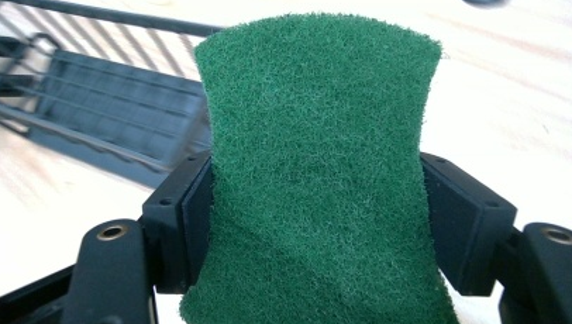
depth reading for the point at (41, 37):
28 centimeters
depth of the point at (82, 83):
28 centimeters
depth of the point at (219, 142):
9 centimeters
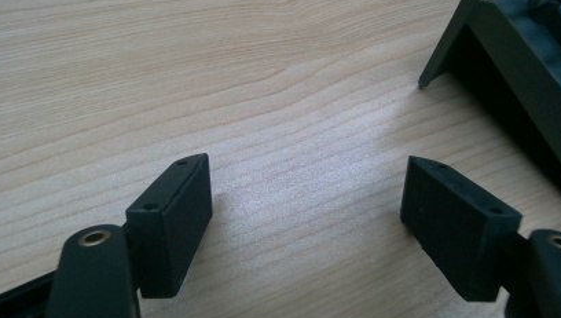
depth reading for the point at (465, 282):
7 centimeters
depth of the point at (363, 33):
15 centimeters
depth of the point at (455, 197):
7 centimeters
